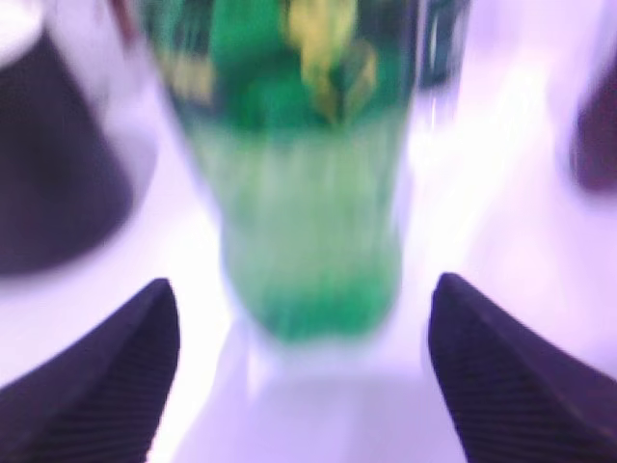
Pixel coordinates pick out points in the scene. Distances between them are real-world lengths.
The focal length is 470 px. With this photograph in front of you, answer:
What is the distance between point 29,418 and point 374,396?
105 mm

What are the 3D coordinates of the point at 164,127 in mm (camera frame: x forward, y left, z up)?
(271, 83, 49)

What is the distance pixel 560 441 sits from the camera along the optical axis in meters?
0.064

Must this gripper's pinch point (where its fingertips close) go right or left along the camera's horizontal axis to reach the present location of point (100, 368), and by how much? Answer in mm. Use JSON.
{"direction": "left", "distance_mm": 34}

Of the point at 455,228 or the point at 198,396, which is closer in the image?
the point at 198,396

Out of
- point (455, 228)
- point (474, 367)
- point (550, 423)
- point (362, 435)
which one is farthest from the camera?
point (455, 228)

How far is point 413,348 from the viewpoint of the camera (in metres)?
0.160

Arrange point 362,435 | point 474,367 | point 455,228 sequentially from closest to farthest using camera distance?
point 474,367 → point 362,435 → point 455,228

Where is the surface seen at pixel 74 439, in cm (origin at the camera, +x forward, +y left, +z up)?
(7.1, 3.5, -3.3)

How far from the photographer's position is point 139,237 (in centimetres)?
20.2

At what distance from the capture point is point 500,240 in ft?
0.667

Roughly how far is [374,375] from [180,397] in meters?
0.061

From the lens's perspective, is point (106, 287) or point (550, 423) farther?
point (106, 287)

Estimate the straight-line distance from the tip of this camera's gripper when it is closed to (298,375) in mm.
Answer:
43

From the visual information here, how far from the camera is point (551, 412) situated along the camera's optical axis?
0.066 metres

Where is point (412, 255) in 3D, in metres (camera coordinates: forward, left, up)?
(0.196, -0.042, -0.017)

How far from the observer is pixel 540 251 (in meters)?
0.198

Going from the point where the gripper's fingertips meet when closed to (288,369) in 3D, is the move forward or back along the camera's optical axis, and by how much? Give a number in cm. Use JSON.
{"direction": "forward", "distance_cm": 3.4}

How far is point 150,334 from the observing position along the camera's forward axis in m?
0.102

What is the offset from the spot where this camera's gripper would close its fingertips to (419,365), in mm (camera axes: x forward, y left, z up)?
(34, -37, -24)

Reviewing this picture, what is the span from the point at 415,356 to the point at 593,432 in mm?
101

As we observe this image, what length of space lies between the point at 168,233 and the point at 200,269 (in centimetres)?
2.7

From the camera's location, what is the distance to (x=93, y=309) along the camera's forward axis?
17.4 centimetres

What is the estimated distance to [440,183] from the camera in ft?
0.734

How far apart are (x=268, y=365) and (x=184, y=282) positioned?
50mm

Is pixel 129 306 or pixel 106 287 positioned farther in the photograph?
pixel 106 287

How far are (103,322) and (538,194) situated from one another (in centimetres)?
19.7
